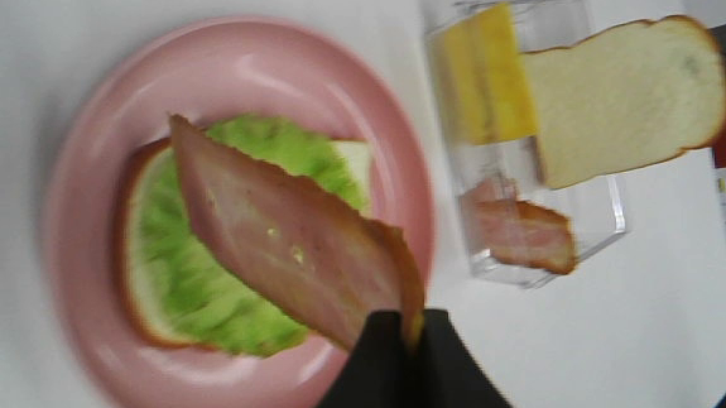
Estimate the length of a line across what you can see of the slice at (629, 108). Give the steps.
True span ≈ 10.0 cm
Edges: (610, 29), (644, 165)
Span in the image = √((644 − 610)² + (165 − 29)²) = 140 px
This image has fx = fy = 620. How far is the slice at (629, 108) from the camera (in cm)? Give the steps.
Distance = focal length × true span ÷ span in the image = 620 × 10.0 ÷ 140 = 44.3 cm
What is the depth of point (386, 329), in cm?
10.7
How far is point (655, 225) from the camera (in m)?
0.62
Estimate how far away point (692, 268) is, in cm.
66.0
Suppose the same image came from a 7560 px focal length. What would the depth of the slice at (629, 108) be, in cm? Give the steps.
Distance = focal length × true span ÷ span in the image = 7560 × 10.0 ÷ 140 = 540.0 cm
